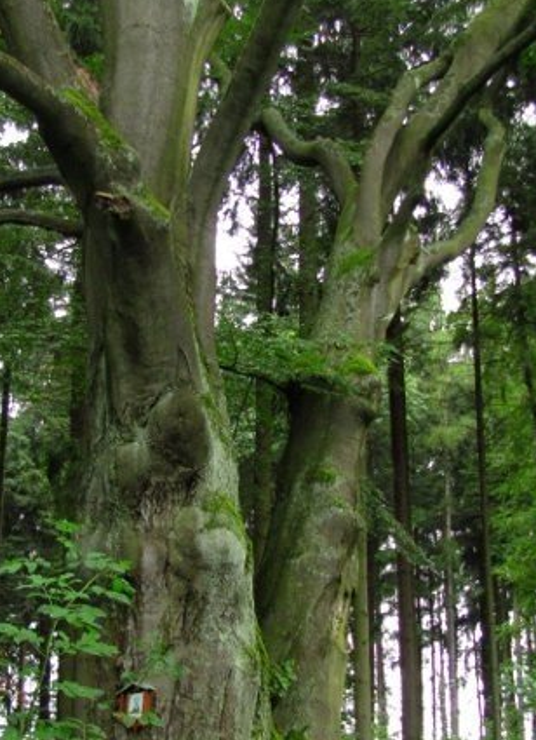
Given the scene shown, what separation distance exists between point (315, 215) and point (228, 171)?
5881 millimetres

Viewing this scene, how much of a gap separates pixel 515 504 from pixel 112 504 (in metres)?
17.6

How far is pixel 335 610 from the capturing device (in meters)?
8.92

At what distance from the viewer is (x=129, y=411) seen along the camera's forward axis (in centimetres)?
752

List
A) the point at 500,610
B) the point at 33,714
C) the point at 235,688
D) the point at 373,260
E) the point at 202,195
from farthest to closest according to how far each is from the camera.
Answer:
the point at 500,610 → the point at 373,260 → the point at 202,195 → the point at 235,688 → the point at 33,714

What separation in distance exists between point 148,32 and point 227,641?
497cm

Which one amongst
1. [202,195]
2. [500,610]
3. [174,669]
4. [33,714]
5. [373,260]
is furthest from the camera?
[500,610]

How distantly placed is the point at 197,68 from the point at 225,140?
0.99 m

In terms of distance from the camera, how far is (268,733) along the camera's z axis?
7.19 m

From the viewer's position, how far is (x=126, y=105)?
8.69 m

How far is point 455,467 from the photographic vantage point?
2573 centimetres

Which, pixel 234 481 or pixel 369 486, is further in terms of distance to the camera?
pixel 369 486

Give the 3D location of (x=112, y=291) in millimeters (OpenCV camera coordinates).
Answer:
(-1081, -540, 7665)

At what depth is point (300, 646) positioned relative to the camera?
8.65 meters

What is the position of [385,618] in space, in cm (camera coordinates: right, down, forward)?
(351, 746, 3284)

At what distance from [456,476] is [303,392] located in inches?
692

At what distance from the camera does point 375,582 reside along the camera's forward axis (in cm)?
2321

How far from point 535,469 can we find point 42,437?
9196 millimetres

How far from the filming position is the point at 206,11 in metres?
9.37

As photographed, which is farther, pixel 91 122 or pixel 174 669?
pixel 91 122

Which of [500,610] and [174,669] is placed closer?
[174,669]

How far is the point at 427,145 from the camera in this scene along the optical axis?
11.2 m

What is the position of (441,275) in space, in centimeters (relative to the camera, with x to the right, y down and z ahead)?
(239, -129, 1549)
